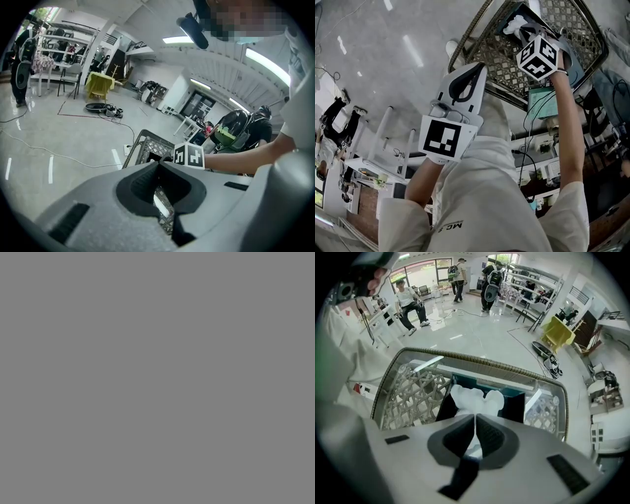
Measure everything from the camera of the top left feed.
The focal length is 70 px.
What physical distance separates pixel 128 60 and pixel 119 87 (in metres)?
4.319

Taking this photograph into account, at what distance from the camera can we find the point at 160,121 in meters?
2.971

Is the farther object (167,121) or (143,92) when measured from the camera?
(143,92)

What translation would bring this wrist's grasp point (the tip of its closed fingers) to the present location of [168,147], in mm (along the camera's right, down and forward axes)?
(78, 121, 465)

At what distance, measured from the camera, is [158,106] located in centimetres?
417.1

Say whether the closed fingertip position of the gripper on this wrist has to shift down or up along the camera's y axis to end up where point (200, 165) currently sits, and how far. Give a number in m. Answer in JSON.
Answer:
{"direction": "down", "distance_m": 0.049}

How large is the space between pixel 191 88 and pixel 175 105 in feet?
5.562

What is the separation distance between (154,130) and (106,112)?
4.177ft

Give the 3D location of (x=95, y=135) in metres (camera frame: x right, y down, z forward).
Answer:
(-0.943, 0.155, 0.944)

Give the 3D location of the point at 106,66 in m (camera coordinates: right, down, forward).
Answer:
(-2.582, -2.979, 2.712)

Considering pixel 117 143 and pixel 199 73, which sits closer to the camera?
pixel 117 143

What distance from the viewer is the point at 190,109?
5.045 meters

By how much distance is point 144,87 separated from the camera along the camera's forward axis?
3.596 m

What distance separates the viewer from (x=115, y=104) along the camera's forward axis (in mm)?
2107

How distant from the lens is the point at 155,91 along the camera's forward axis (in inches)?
162.18

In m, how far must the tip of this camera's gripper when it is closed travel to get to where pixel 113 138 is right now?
1.244

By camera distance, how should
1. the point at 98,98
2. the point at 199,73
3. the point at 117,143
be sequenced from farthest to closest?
the point at 199,73
the point at 98,98
the point at 117,143

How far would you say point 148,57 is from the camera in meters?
4.243

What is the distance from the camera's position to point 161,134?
6.967ft

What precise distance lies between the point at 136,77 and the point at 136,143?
662.2cm

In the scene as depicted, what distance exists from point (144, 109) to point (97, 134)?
2.311 m

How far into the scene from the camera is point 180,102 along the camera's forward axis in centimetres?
506.1

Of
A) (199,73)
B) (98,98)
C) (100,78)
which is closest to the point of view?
(100,78)

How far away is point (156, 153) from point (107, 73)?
624.9 cm

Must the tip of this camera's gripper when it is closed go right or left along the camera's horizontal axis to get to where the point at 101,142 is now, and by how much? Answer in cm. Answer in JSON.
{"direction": "left", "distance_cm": 82.5}

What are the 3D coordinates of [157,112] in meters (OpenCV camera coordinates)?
(0.000, -0.677, 3.790)
